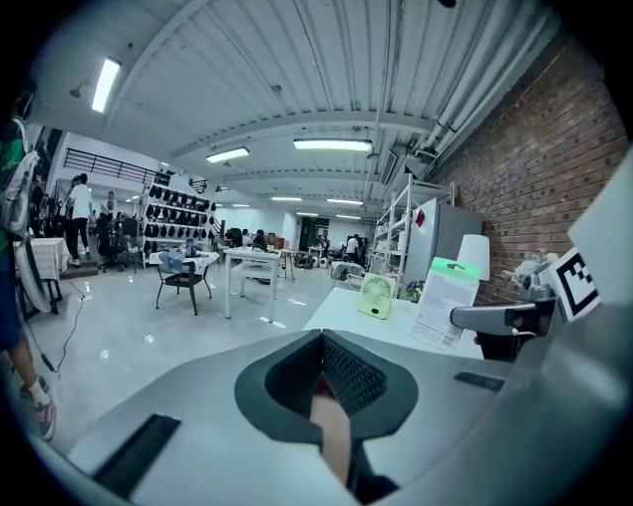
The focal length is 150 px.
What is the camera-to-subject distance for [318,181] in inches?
156.19

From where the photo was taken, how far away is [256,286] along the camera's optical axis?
2749mm

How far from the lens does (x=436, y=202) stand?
1039 millimetres

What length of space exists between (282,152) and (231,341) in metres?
3.540

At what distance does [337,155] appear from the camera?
2.868 metres

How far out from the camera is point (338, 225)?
178.41 inches

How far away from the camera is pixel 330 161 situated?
10.368 feet

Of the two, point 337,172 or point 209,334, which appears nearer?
point 209,334

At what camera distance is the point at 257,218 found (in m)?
4.397

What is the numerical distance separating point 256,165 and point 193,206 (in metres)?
2.034

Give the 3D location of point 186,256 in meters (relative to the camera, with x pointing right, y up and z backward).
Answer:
(-1.394, -0.032, -1.346)

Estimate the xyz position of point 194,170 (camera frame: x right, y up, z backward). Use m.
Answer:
(-3.564, 2.416, -3.435)

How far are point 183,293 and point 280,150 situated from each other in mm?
3257

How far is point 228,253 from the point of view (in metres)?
1.431

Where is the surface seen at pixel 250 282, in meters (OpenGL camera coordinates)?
(-1.334, -0.594, -2.898)

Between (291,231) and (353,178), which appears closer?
(353,178)

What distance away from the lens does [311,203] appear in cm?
447.3

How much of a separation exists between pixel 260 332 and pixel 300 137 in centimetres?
312.6

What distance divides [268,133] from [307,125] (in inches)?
37.24

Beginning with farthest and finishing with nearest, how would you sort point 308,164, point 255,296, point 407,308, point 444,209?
point 308,164 → point 255,296 → point 444,209 → point 407,308

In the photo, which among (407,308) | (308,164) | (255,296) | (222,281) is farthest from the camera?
(308,164)

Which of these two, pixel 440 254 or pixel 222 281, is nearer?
pixel 440 254

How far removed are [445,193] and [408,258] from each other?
3.366ft
